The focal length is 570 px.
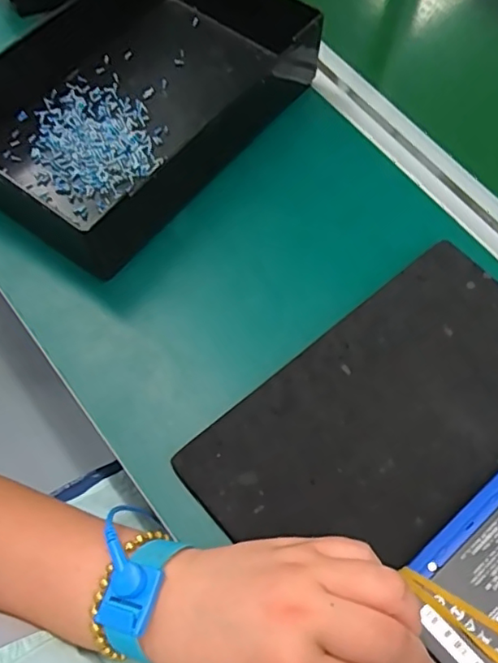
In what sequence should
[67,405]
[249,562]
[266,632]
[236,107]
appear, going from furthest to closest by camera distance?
[67,405] → [236,107] → [249,562] → [266,632]

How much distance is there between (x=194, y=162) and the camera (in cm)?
41.7

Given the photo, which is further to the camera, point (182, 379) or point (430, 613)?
point (182, 379)

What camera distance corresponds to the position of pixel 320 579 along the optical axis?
0.242m

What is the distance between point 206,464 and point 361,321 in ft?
0.462

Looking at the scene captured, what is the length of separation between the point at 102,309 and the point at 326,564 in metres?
0.233

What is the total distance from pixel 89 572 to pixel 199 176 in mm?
283

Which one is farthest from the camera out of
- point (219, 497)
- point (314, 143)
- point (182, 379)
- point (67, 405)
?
point (67, 405)

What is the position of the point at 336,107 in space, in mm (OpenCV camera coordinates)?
(74, -183, 495)

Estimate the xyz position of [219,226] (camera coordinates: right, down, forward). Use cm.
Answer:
(-2.0, -7.4, 42.5)

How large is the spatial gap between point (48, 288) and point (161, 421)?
0.428 ft

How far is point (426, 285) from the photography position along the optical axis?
0.392 metres

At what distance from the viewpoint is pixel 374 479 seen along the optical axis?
0.326m

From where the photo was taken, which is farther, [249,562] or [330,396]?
[330,396]

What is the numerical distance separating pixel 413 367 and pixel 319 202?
0.148 m

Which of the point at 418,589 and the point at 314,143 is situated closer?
the point at 418,589

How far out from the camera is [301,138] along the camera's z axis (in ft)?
1.536

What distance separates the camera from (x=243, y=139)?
1.502 ft

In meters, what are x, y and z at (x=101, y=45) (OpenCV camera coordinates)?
(-0.116, -0.225, 0.494)

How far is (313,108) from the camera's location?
1.611 ft

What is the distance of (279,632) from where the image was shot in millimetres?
227

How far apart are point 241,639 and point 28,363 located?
3.418 ft

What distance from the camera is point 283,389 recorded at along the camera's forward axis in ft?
1.161
